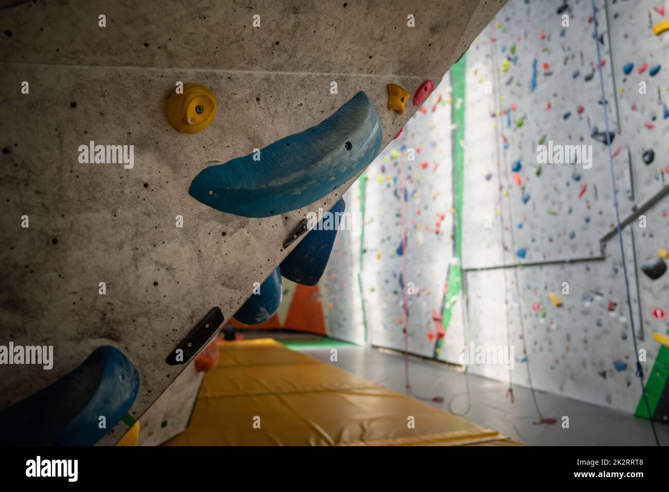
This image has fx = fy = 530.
Input: From this vantage point, how far off is the blue elongated hold at 294,165? I need it in m. Just the number.
Output: 1.69
Input: From this vantage point, how far off is the yellow climbing hold at 191,108? I need it in m. Just the number.
Output: 1.61
Input: Work out how far the yellow floor mat is from the camera's viewpoint. I need it in m. Just the number.
Output: 3.58
Input: what is distance of the black climbing hold at 196,338 to the camera
I need it in m. Just the number.
Output: 1.69
Input: Let me know the depth of the spot at 199,233. I need it in m. Just the number.
Output: 1.68
Input: How much farther from the camera is the spot at 551,85 than the spot at 190,243? I need it in m. Just the number.
Output: 2.38
Input: From this vantage point, how far off is the spot at 342,152? I need it in m. Just the number.
Output: 1.73
Input: What's the straight distance from the yellow floor mat at 310,405 over to the black climbing hold at 196,338? I need it in m. Just the number.
Output: 2.06
